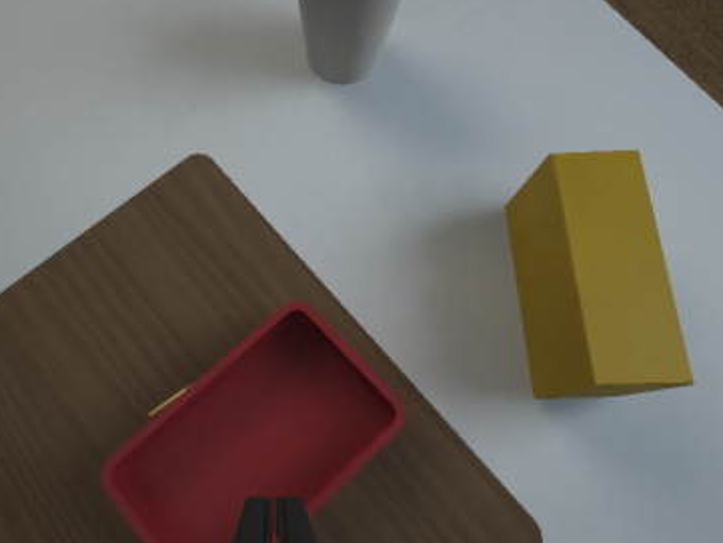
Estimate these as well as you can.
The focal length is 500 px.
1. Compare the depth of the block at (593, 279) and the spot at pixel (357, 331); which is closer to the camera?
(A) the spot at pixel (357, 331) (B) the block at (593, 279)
(B)
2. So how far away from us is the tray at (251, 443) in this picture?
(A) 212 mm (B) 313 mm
(B)
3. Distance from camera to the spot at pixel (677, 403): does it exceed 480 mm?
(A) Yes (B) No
(B)
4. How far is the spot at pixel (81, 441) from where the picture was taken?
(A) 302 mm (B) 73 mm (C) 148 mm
(A)
